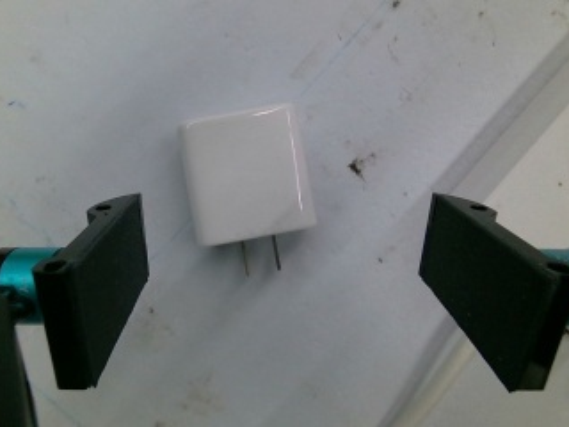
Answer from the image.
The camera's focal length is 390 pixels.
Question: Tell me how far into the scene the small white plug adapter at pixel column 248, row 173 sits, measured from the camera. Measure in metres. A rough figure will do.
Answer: roughly 0.14 metres

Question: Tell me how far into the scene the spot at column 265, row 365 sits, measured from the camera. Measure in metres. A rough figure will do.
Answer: roughly 0.17 metres

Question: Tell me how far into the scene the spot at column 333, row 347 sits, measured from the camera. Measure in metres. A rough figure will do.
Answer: roughly 0.18 metres

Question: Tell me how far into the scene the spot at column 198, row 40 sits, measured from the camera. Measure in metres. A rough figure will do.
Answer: roughly 0.17 metres

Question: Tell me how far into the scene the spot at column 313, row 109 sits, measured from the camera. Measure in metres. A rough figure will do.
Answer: roughly 0.17 metres

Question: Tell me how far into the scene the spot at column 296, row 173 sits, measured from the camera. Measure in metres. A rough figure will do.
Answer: roughly 0.15 metres

